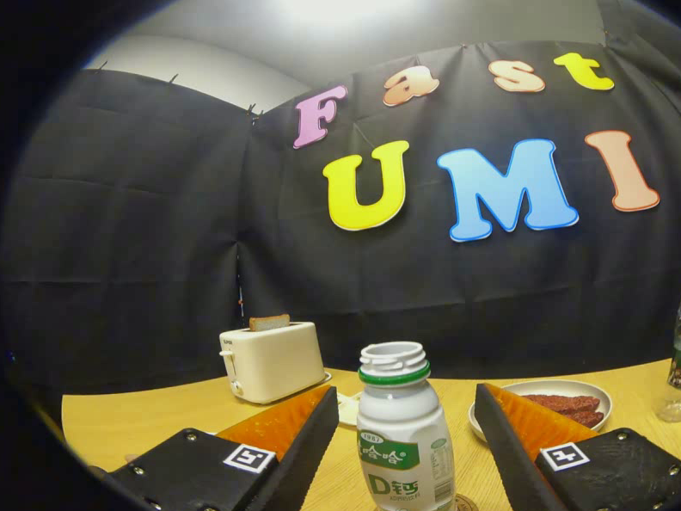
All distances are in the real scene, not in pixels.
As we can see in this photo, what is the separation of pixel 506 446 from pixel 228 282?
1.17m

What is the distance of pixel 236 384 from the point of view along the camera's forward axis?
494 millimetres

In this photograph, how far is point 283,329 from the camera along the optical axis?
1.890 ft

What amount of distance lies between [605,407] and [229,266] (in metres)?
1.25

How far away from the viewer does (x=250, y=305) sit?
1.12 m

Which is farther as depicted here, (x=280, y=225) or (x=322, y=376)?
(x=280, y=225)

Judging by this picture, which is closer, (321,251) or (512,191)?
(512,191)

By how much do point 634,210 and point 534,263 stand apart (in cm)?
33.6

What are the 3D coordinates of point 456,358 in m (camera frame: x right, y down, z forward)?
(0.289, 0.306, 0.638)

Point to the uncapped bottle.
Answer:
(404, 440)

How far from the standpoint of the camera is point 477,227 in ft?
2.11

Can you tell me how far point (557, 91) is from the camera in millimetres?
519

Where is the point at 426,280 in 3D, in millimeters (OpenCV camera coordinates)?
(223, 76, 712)

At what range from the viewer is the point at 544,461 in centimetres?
4.6

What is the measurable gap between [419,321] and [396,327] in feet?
0.23

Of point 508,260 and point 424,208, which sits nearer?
point 508,260

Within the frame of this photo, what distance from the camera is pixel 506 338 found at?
57.0cm

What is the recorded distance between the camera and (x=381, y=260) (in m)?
0.80
